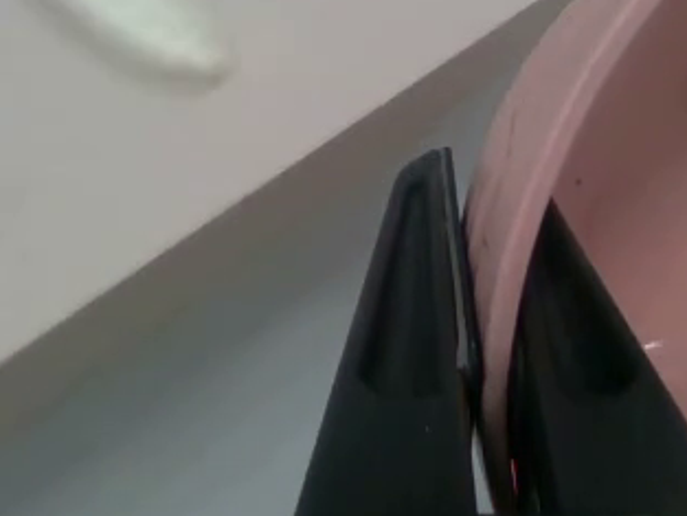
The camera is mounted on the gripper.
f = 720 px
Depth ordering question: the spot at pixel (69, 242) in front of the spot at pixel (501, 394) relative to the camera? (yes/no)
no
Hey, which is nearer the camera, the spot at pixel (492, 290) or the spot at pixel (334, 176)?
the spot at pixel (492, 290)
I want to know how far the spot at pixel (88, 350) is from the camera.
18.3 cm
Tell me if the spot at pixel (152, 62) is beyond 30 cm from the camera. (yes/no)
no
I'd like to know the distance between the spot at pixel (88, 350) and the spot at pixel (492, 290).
13.1 cm
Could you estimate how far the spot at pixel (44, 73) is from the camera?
24.1 cm
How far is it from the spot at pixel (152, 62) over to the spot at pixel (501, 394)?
18.7 cm
